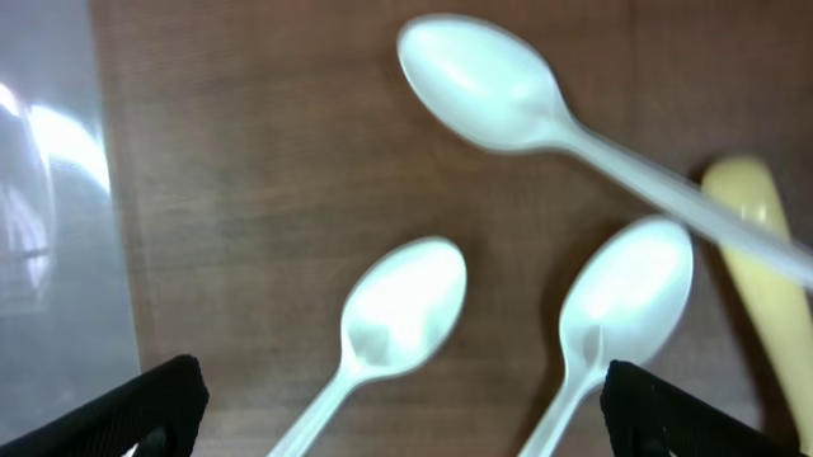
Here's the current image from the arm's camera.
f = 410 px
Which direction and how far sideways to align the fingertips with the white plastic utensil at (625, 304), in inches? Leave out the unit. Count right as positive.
+3.1
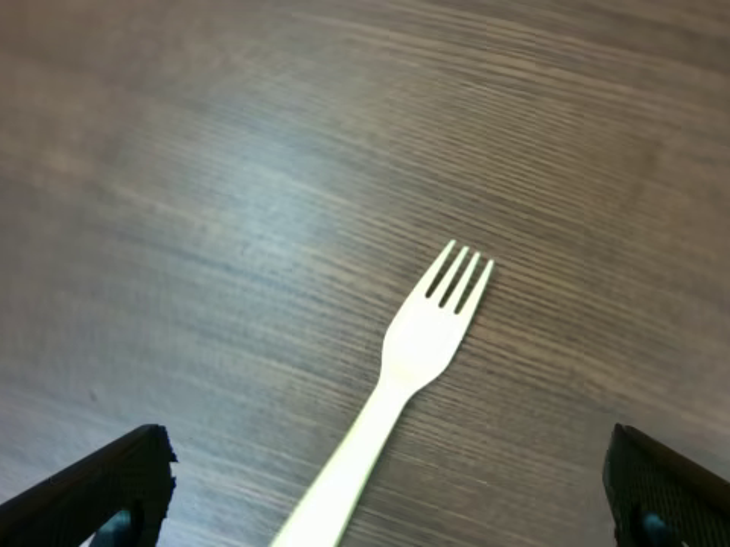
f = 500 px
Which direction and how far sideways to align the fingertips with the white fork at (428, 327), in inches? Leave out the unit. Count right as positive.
+0.6
